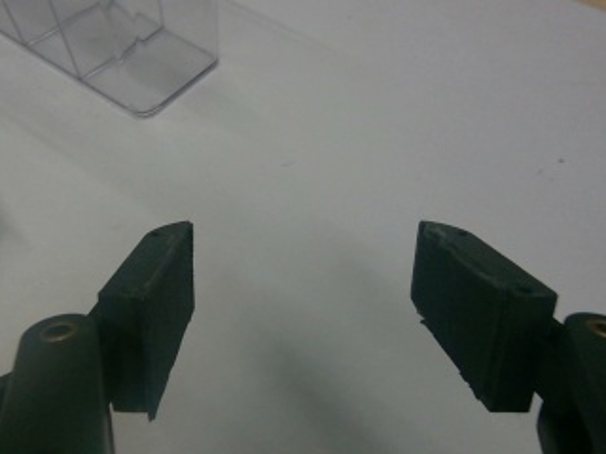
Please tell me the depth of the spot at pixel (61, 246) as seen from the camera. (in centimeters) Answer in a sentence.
Looking through the camera, the spot at pixel (61, 246) is about 14.8 cm away.

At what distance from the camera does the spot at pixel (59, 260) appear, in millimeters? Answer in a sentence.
In camera coordinates, the spot at pixel (59, 260) has a depth of 145 mm.

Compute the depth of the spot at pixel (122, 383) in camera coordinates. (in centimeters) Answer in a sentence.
The spot at pixel (122, 383) sits 6.6 cm from the camera.

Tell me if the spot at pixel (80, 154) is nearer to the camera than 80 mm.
Nope

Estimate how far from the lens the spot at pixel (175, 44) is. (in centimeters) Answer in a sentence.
In this image, the depth of the spot at pixel (175, 44) is roughly 20.2 cm.

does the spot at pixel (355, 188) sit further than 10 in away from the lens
Nope

